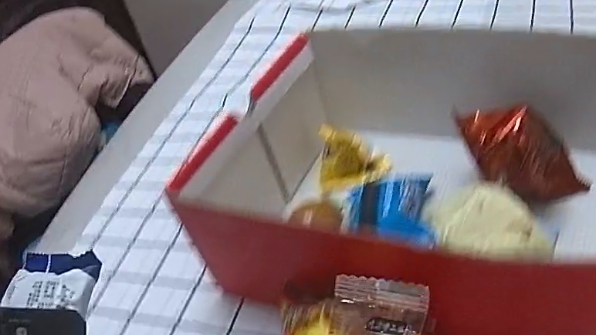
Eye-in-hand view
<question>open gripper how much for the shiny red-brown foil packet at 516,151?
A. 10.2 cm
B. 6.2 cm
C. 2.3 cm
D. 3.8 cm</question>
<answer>B.</answer>
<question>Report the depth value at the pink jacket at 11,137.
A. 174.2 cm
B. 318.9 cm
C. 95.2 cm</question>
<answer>C.</answer>
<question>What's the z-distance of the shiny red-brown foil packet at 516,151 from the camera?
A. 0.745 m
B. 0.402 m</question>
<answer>B.</answer>
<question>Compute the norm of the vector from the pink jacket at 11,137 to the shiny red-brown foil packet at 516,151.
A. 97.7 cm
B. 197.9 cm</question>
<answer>A.</answer>
